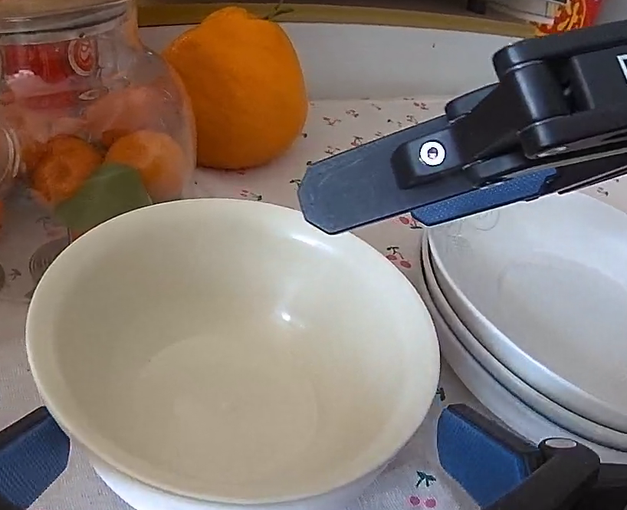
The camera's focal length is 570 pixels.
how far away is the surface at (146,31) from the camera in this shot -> 378 millimetres
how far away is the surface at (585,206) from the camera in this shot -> 309 millimetres
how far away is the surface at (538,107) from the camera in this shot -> 91 millimetres
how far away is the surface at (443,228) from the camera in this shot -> 256 millimetres
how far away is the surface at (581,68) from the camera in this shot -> 87 millimetres
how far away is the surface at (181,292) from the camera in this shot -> 176 millimetres
